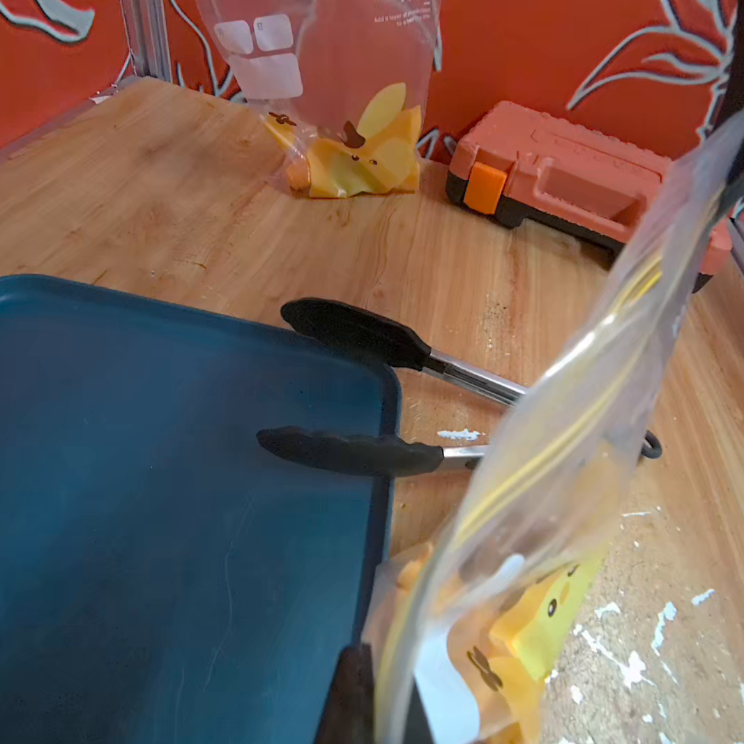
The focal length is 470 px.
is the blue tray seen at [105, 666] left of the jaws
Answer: Yes.
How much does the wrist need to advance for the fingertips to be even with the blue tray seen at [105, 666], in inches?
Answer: 2.3 in.
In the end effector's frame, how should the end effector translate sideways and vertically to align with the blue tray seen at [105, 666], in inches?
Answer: 4.3 in to the left; 3.2 in down.
